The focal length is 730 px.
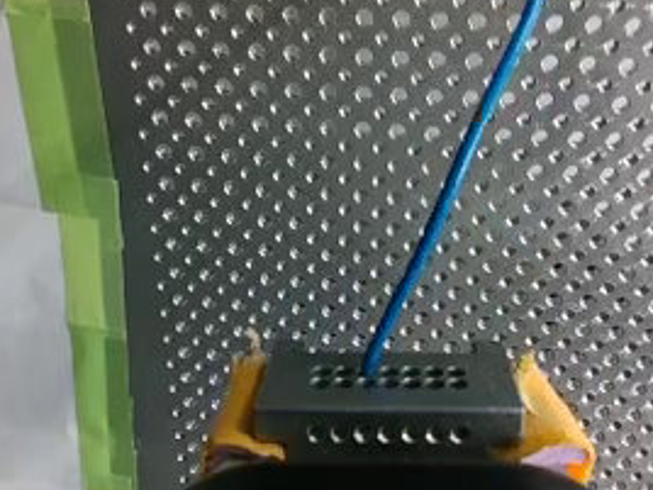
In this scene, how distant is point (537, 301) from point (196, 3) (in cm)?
26.1

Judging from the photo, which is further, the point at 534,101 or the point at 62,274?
the point at 62,274

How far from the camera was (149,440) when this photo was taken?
540 mm

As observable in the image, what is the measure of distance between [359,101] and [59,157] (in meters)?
0.189

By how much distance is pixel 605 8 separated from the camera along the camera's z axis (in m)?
0.375

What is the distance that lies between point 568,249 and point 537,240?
0.065 ft

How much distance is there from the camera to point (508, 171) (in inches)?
16.44

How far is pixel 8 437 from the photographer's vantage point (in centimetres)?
57.2

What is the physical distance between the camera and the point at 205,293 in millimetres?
483

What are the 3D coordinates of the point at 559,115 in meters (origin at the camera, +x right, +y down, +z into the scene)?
(0.128, -0.071, 0.399)

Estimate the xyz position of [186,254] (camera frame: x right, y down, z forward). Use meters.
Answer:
(-0.089, 0.006, 0.474)

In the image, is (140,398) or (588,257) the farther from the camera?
(140,398)

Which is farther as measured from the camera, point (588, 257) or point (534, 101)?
point (588, 257)

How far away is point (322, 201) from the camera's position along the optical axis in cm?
44.3

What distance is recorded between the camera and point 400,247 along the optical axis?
44.6cm

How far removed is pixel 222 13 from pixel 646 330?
31.1cm

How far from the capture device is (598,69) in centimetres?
38.6
